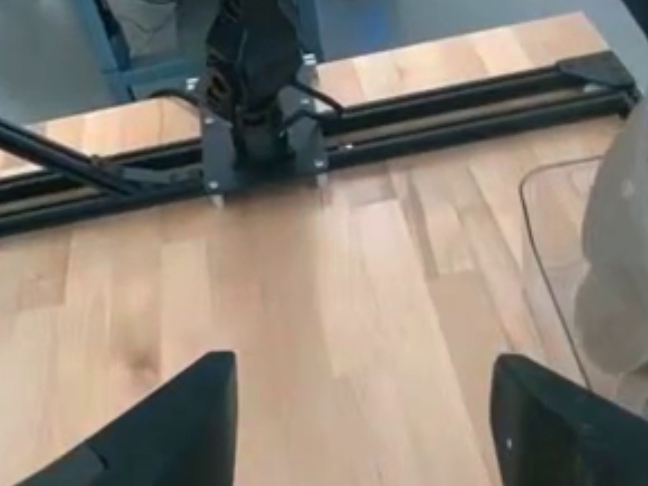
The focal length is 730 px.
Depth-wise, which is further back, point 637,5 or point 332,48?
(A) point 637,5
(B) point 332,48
B
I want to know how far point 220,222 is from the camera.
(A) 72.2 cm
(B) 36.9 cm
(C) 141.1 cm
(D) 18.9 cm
A
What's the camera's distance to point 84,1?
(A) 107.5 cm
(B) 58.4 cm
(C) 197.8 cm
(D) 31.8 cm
C
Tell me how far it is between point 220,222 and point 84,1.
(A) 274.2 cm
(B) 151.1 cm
B
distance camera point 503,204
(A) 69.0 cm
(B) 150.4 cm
A
